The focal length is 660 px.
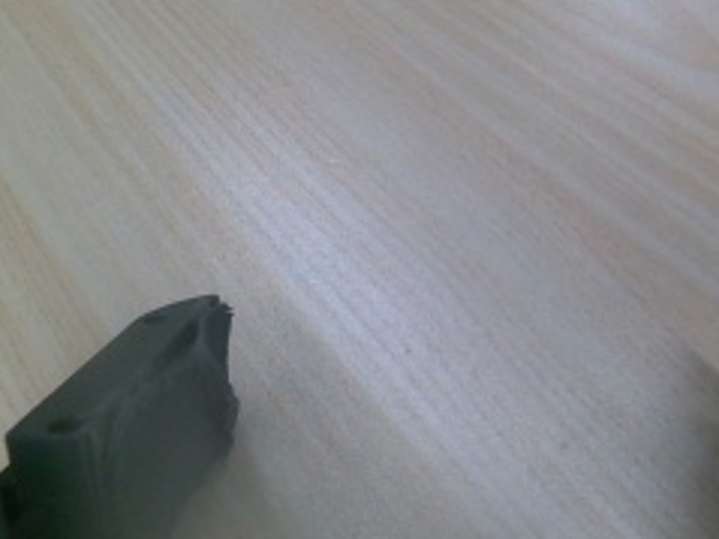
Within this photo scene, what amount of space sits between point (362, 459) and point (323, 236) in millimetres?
42

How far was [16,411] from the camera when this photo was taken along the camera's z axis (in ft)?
0.360

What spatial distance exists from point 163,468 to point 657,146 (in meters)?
0.107

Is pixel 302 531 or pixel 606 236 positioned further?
pixel 606 236

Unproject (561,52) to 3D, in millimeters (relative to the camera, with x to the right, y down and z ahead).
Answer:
(45, -48, 142)

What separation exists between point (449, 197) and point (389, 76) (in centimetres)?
3.5

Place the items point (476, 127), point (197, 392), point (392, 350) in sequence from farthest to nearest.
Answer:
point (476, 127)
point (392, 350)
point (197, 392)

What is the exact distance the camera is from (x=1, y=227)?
0.130 metres

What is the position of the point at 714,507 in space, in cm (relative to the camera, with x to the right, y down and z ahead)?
(5.3, 3.6, 9.1)

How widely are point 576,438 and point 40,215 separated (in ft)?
0.347

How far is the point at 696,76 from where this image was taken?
0.136 m

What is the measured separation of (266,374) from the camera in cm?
10.9

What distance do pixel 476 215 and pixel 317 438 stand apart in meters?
0.050

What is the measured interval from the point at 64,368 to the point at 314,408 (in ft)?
0.140

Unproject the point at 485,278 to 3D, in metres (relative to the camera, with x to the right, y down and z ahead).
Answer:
(0.023, 0.002, 0.115)

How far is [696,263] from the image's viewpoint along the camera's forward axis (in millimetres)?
113

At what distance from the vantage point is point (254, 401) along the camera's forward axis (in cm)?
10.7

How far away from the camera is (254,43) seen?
151 mm

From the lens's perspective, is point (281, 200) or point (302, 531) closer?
point (302, 531)

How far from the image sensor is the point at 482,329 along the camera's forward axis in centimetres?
11.0

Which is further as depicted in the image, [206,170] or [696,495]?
[206,170]

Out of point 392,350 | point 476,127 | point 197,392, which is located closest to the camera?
point 197,392

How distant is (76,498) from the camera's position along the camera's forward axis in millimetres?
64
